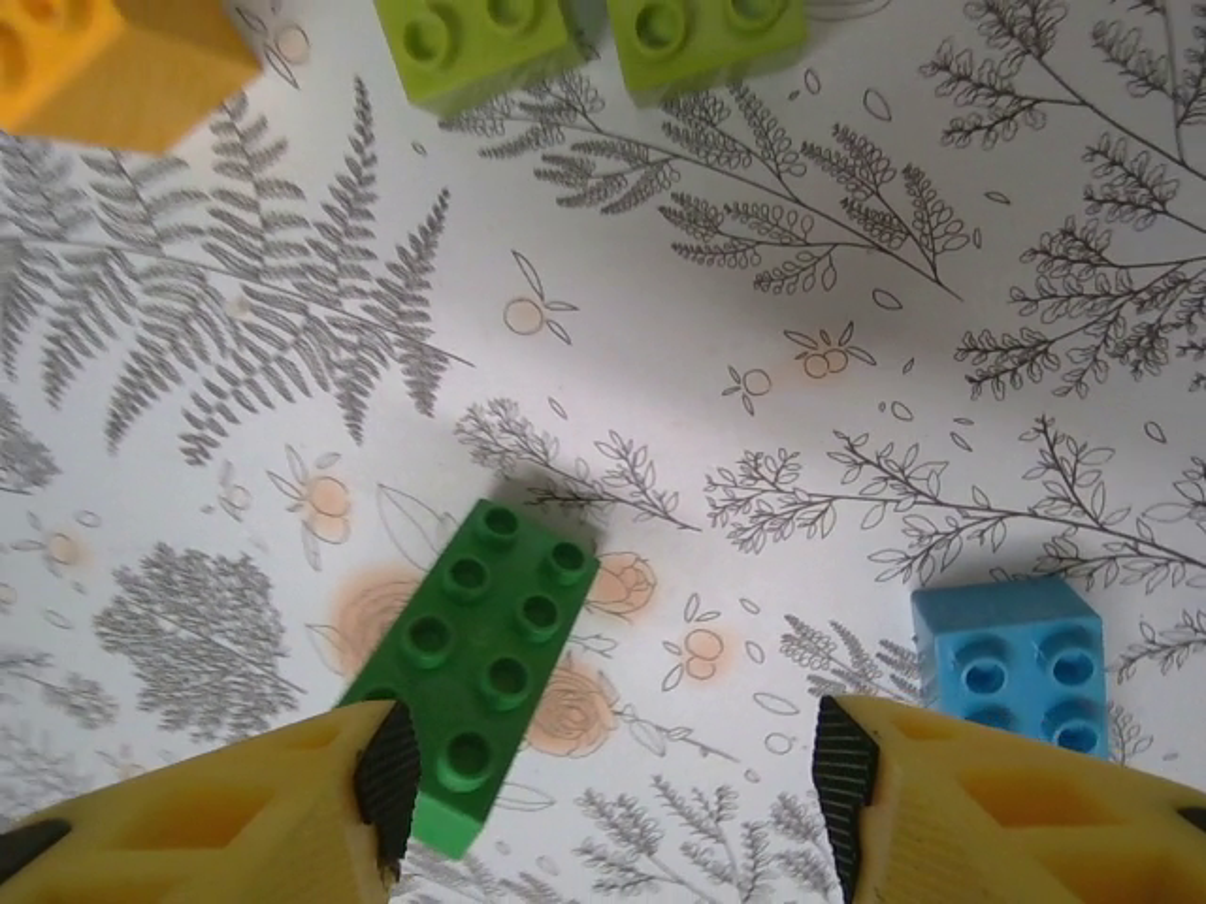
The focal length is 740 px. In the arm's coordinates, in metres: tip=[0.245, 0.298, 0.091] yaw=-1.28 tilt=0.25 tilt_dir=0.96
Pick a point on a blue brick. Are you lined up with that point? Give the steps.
Blue brick: at (1012, 660)
Spot straight below the gripper: (666, 524)
Gap right in the picture ~ 0.071 m
Gap up in the picture ~ -0.019 m
Picture right, in the arm's axes = (cos(yaw), sin(yaw)) = (cos(-1.28), sin(-1.28)) = (0.287, -0.958)
Picture up, in the arm's axes = (-sin(yaw), cos(yaw)) = (0.958, 0.287)
Move = gap right * picture right + gap up * picture up = 0.071 * (0.287, -0.958) + (-0.019) * (0.958, 0.287) = (0.002, -0.073) m
Target = tip + move = (0.245, 0.298) + (0.002, -0.073) = (0.247, 0.225) m
Distance to move = sqrt(0.002**2 + (-0.073)**2) = 0.073 m
Lined up (within 0.02 m)? 0.073 >= 0.02, so no
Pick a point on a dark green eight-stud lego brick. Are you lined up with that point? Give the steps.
Dark green eight-stud lego brick: at (472, 669)
Spot straight below the gripper: (666, 524)
Gap right in the picture ~ -0.030 m
Gap up in the picture ~ -0.010 m
Picture right, in the arm's axes = (cos(yaw), sin(yaw)) = (cos(-1.28), sin(-1.28)) = (0.287, -0.958)
Picture up, in the arm's axes = (-sin(yaw), cos(yaw)) = (0.958, 0.287)
Move = gap right * picture right + gap up * picture up = -0.030 * (0.287, -0.958) + (-0.010) * (0.958, 0.287) = (-0.018, 0.026) m
Target = tip + move = (0.245, 0.298) + (-0.018, 0.026) = (0.227, 0.324) m
Distance to move = sqrt((-0.018)**2 + 0.026**2) = 0.032 m
Lined up (within 0.02 m)? 0.032 >= 0.02, so no
